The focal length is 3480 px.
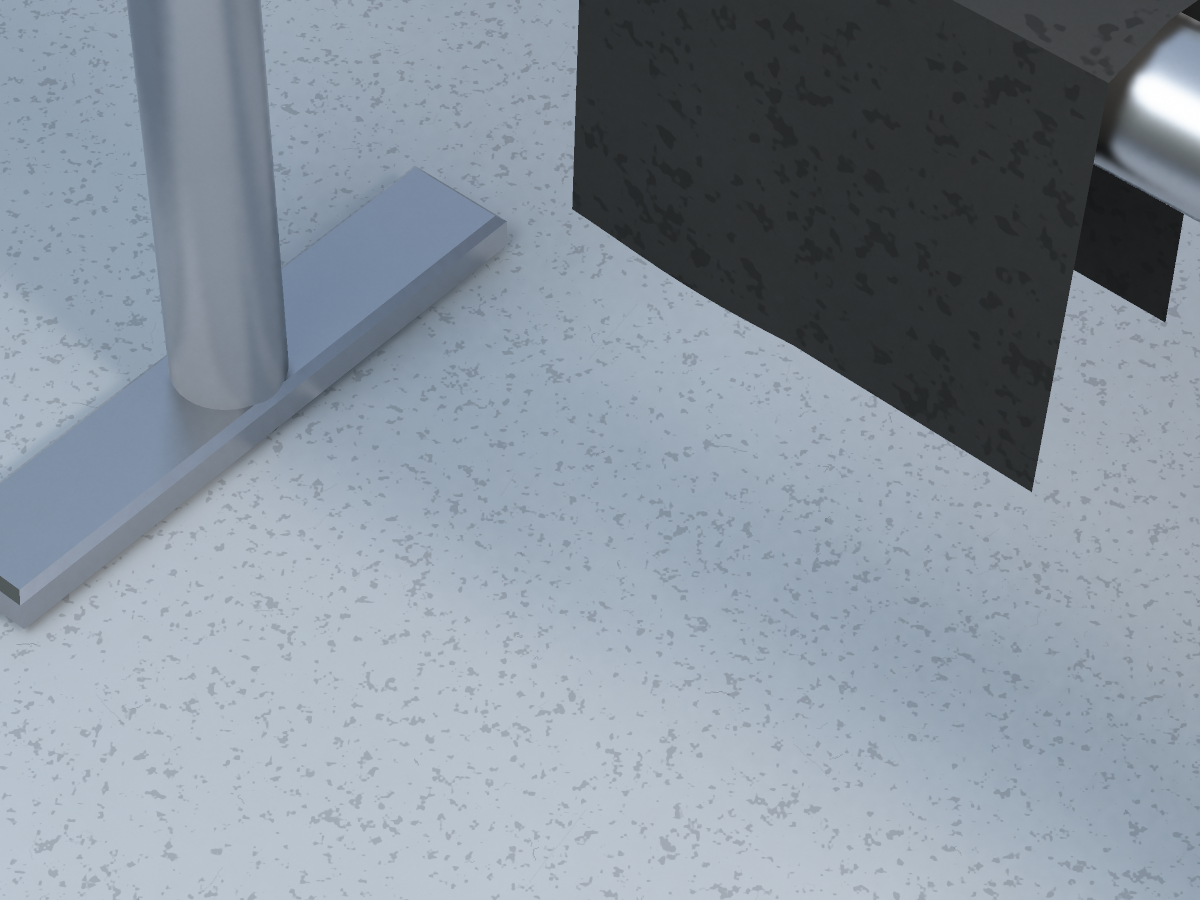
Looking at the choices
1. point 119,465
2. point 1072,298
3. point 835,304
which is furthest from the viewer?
point 1072,298

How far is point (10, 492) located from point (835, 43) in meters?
0.28

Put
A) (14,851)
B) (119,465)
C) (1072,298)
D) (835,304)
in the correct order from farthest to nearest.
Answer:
(1072,298)
(119,465)
(14,851)
(835,304)

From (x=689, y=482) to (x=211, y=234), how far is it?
12.6cm

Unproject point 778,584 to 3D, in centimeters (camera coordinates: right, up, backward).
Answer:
(4.0, -3.0, -77.7)

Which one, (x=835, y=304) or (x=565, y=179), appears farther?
(x=565, y=179)

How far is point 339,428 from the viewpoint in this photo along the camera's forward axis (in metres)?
0.81

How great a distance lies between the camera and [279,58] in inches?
35.20

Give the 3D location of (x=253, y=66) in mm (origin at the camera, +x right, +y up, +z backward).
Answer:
(-72, 80, -727)

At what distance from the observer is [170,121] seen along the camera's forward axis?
0.73 m

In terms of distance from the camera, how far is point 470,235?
0.83 m

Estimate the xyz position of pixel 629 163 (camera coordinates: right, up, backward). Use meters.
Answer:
(0.005, 0.051, -0.621)

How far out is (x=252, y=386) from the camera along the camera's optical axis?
2.594 ft

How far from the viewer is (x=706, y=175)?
607 mm

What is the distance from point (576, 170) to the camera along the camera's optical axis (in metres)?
0.63

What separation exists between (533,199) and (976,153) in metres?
0.31

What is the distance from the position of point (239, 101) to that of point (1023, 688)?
0.21 metres

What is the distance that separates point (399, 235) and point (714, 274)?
224 mm

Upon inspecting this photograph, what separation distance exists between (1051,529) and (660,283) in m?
0.12

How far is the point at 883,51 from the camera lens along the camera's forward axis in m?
0.56

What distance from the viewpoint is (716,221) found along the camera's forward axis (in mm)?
613

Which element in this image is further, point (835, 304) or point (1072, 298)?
point (1072, 298)
